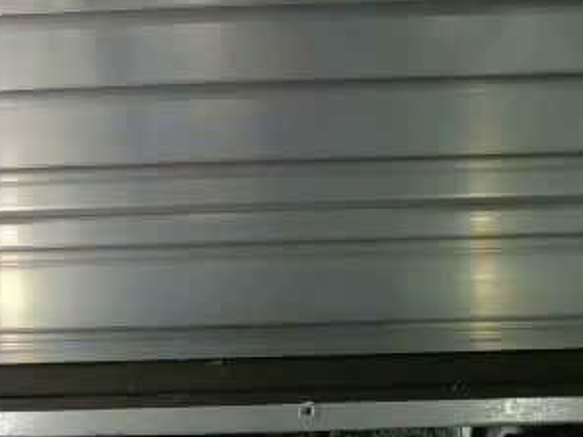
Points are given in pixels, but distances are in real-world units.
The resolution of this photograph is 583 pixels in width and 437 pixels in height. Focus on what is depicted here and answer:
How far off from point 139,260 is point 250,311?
0.060 m

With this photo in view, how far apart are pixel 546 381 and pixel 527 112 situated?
23.1cm

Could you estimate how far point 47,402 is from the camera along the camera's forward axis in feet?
0.603

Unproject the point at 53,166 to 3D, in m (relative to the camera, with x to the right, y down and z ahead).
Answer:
(-0.119, -0.026, 0.377)

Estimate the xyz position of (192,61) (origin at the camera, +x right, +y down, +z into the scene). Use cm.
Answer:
(-5.0, -7.8, 39.1)

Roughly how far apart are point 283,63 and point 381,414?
240mm

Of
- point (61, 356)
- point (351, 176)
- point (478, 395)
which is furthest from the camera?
point (351, 176)

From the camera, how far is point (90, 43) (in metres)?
0.387

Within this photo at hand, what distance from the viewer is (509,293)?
393 mm

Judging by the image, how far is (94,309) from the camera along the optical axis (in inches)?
14.55

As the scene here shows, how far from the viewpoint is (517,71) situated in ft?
1.327

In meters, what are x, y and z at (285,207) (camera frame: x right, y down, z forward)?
(-0.004, -0.005, 0.387)

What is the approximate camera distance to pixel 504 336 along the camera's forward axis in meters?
0.389

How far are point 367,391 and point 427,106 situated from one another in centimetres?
23.3

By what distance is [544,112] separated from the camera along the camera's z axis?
15.99 inches

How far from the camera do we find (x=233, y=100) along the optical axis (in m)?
0.391

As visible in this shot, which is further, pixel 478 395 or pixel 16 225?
pixel 16 225

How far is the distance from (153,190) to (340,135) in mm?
96

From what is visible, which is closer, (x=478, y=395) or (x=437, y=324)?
(x=478, y=395)

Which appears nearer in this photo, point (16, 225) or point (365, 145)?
point (16, 225)

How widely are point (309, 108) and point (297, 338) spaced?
4.49 inches

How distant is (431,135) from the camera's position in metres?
0.399

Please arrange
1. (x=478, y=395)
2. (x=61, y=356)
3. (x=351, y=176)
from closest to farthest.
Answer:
(x=478, y=395) → (x=61, y=356) → (x=351, y=176)
